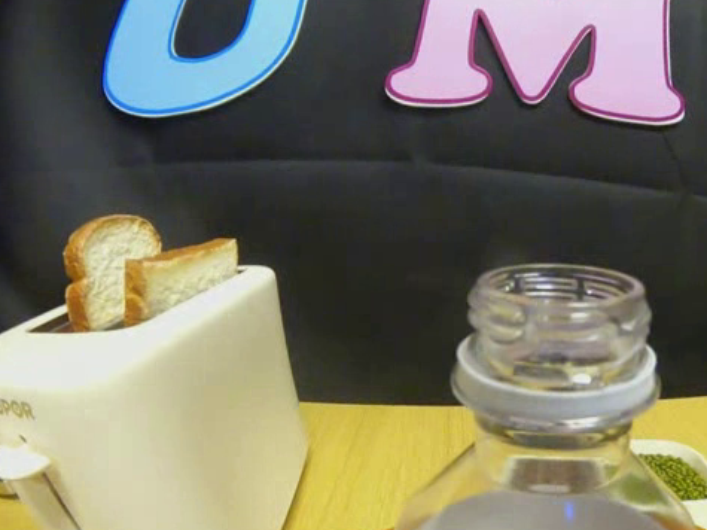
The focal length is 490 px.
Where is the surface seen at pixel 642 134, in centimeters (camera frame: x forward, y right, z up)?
(47.5, 31.4, 18.6)

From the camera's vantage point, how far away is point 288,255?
53.7 cm

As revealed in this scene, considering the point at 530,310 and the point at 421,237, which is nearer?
the point at 530,310

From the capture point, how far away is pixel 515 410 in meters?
0.073

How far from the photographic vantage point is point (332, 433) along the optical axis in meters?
0.396

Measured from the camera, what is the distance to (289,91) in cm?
52.0

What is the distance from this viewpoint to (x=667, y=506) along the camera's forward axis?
72 millimetres

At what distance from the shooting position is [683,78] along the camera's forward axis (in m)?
0.460

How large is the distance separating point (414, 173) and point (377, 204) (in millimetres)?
54

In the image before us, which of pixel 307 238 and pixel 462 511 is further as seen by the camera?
pixel 307 238

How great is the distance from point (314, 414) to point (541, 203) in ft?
1.121

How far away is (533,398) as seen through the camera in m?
0.071

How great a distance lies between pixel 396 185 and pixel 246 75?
240 millimetres

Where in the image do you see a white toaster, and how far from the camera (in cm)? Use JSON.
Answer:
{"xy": [158, 442], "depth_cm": 17.0}

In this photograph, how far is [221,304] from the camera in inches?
9.79

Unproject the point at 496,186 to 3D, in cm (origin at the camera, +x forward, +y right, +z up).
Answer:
(50.2, 14.8, 9.8)

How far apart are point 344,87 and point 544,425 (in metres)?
0.511

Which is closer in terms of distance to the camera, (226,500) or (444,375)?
(226,500)
